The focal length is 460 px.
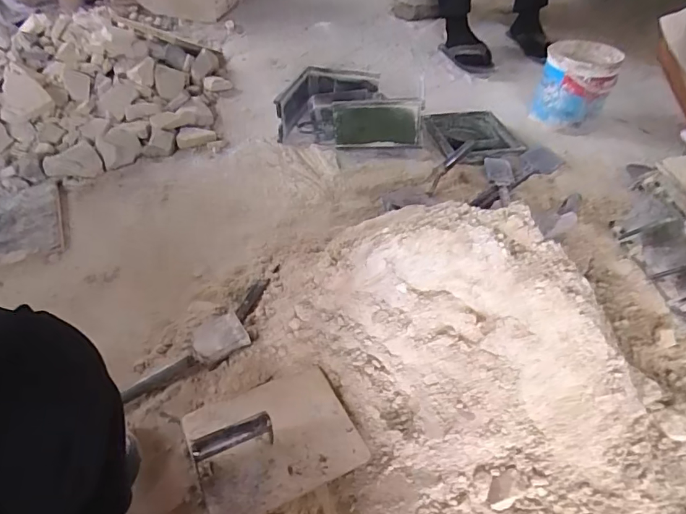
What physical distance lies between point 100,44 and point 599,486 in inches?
56.10

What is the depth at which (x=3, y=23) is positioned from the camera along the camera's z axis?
59.42 inches

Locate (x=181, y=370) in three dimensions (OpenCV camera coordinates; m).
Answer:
(-0.239, 0.167, 0.670)

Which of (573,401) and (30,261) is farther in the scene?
(30,261)

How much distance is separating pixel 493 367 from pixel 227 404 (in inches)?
14.52

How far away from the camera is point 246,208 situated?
97.5 cm

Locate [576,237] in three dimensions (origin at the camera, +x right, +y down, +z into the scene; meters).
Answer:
(0.458, -0.039, 0.924)

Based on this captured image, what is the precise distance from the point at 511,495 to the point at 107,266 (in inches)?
29.89

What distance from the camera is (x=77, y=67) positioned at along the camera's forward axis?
1.152m

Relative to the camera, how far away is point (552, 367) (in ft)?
1.972

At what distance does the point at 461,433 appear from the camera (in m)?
0.614

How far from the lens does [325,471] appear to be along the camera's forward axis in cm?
58.1

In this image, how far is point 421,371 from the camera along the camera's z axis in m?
0.663

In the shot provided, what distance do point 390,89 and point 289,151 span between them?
1.143 ft

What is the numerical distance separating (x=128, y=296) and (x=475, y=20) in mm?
1967

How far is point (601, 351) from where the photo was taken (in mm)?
578

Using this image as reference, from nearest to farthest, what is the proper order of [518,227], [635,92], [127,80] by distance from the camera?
[518,227] → [127,80] → [635,92]

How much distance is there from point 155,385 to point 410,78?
100.2 centimetres

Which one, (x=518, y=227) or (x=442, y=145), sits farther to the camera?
(x=442, y=145)

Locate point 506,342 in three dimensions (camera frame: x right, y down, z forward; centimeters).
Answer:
(21.6, 11.3, 62.3)

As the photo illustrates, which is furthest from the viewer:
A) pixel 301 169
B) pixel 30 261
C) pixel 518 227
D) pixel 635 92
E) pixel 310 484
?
pixel 635 92

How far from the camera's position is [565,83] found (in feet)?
3.819
